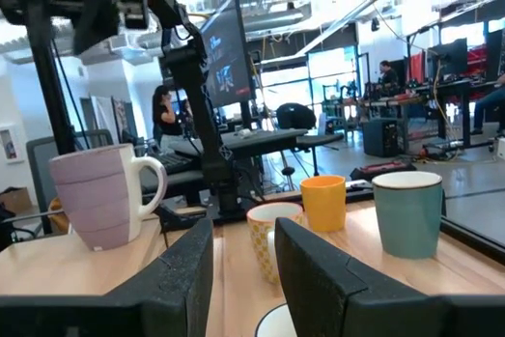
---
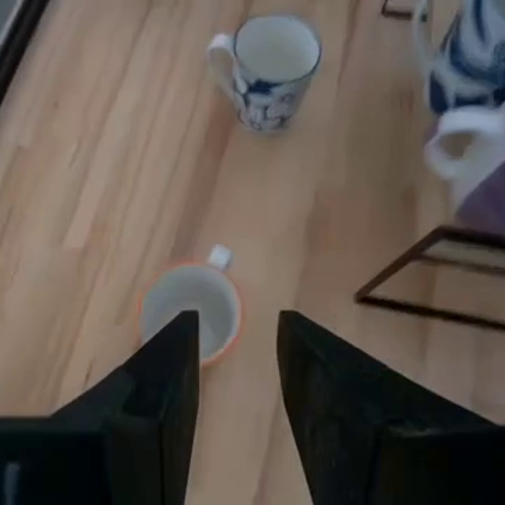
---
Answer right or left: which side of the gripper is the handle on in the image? right
